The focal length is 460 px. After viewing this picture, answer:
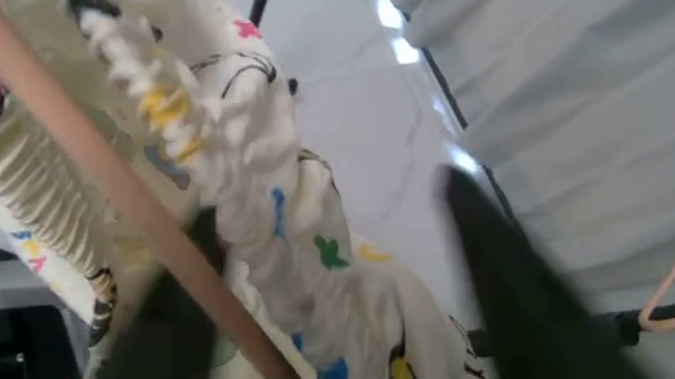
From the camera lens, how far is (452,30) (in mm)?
1474

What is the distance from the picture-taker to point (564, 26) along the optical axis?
119.8 centimetres

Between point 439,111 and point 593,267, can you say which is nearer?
point 593,267

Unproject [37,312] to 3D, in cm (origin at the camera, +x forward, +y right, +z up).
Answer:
(70.1, -47.8, -19.6)

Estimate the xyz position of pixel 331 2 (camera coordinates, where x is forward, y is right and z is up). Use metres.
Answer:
(1.519, -0.024, 0.614)

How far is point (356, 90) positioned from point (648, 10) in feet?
2.40

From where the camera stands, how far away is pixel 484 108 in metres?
1.44

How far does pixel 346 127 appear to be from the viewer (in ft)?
4.51

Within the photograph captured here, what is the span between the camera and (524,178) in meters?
1.40

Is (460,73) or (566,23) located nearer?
(566,23)

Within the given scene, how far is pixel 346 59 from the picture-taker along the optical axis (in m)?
1.46

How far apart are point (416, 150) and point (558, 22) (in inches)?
19.47

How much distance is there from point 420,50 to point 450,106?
0.21 meters

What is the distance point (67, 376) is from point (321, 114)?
91.6cm

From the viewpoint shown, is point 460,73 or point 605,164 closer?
point 605,164

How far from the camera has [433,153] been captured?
1.45m

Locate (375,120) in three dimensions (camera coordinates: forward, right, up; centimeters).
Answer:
(141.8, 11.1, 20.9)

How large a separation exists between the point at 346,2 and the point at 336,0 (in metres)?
0.04

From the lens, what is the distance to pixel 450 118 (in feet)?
4.95

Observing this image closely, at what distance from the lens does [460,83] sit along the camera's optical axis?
4.920ft

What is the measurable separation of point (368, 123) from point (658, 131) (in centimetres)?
70.9
